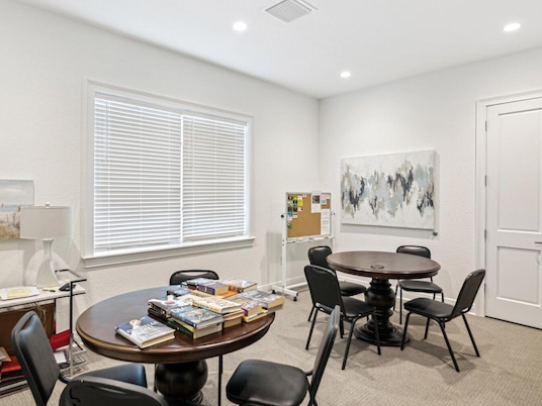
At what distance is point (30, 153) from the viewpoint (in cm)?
291

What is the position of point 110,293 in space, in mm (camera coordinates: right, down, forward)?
(-1653, 932, 3401)

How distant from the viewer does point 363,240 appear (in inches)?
211

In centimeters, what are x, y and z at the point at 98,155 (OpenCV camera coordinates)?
(-174, -48, 338)

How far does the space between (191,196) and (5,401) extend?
258 cm

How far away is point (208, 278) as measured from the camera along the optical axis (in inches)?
116

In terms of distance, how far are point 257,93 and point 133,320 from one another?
12.8 ft

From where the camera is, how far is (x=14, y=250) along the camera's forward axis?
2793 mm

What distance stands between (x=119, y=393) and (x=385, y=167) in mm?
4686

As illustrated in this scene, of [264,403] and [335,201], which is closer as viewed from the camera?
[264,403]

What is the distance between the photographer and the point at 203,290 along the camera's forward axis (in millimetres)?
2108

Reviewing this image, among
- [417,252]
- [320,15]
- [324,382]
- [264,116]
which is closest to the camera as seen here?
[324,382]

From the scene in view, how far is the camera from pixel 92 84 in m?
3.30

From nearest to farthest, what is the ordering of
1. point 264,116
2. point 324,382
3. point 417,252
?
point 324,382, point 417,252, point 264,116

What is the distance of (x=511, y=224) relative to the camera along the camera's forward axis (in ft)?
13.3

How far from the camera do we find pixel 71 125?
124 inches

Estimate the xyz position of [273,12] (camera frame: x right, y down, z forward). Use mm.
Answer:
(16, -1701, 3125)

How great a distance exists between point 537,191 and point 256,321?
3.71 metres

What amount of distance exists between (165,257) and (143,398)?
2.94 meters

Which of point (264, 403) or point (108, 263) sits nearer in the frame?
point (264, 403)

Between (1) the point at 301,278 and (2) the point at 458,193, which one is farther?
(1) the point at 301,278

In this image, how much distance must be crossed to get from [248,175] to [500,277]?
335 cm

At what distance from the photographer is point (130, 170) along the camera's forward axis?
3.61 m
